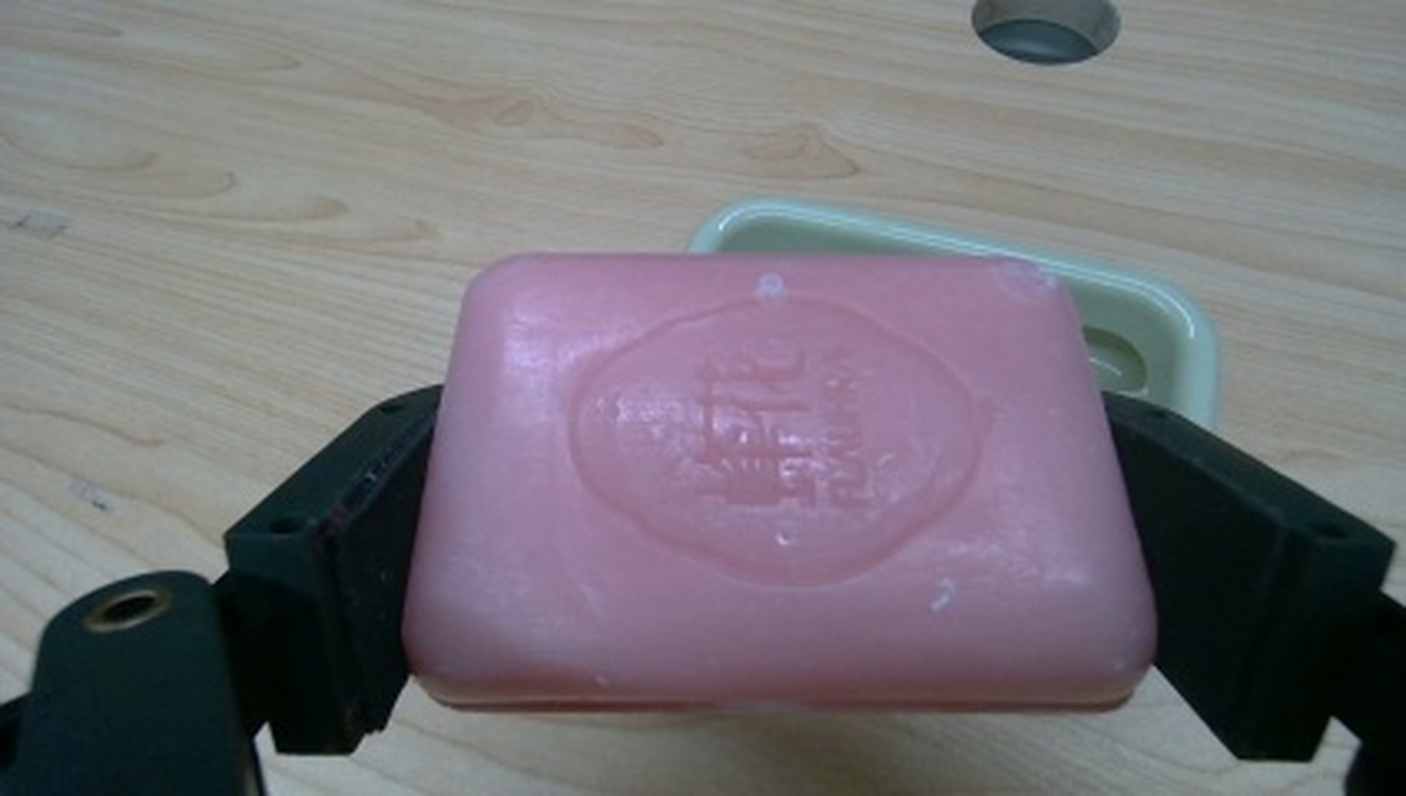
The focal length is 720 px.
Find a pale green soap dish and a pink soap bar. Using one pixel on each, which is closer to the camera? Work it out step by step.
Pale green soap dish: at (1145, 326), depth: about 16.3 cm
Pink soap bar: at (780, 475), depth: about 7.2 cm
Compare the depths: 7.2 < 16.3
Closer to the camera: pink soap bar
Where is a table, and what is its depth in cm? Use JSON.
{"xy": [250, 200], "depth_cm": 25.5}
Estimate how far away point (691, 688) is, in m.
0.067
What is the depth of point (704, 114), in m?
0.252
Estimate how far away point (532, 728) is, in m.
0.162
